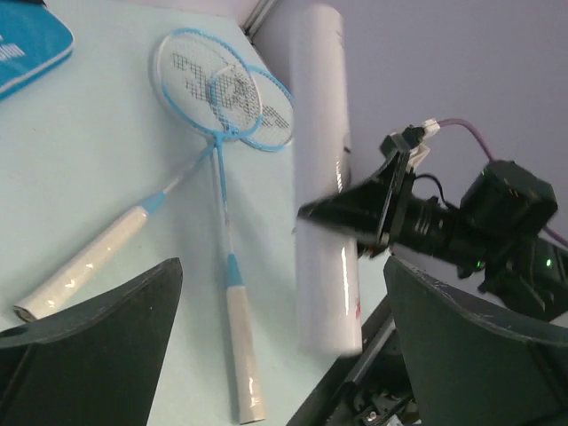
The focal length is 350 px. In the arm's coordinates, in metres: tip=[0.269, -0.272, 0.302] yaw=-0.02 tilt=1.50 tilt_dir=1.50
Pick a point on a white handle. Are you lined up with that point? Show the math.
White handle: at (46, 301)
Spot straight below the gripper: (110, 368)
Gap right in the picture ≈ -0.074 m
Gap up in the picture ≈ 0.047 m
Picture right, in the arm's axes = (cos(yaw), sin(yaw)) = (cos(-0.02), sin(-0.02)) = (1.000, -0.020)
Picture up, in the arm's axes = (-sin(yaw), cos(yaw)) = (0.020, 1.000)
Move = gap right · picture right + gap up · picture up = -0.074 · (1.000, -0.020) + 0.047 · (0.020, 1.000) = (-0.073, 0.048) m
Target = tip + move = (0.269, -0.272) + (-0.073, 0.048) = (0.196, -0.224) m
Distance to move = √((-0.073)² + 0.048²) = 0.087 m
Lined up (within 0.02 m)? 0.087 ≥ 0.02, so no
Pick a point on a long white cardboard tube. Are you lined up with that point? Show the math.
Long white cardboard tube: at (326, 255)
Spot straight below the gripper: (110, 368)
Gap right in the picture ≈ 0.126 m
Gap up in the picture ≈ 0.087 m
Picture right, in the arm's axes = (cos(yaw), sin(yaw)) = (cos(-0.02), sin(-0.02)) = (1.000, -0.020)
Picture up, in the arm's axes = (-sin(yaw), cos(yaw)) = (0.020, 1.000)
Move = gap right · picture right + gap up · picture up = 0.126 · (1.000, -0.020) + 0.087 · (0.020, 1.000) = (0.128, 0.084) m
Target = tip + move = (0.269, -0.272) + (0.128, 0.084) = (0.397, -0.188) m
Distance to move = √(0.128² + 0.084²) = 0.153 m
Lined up (within 0.02 m)? 0.153 ≥ 0.02, so no
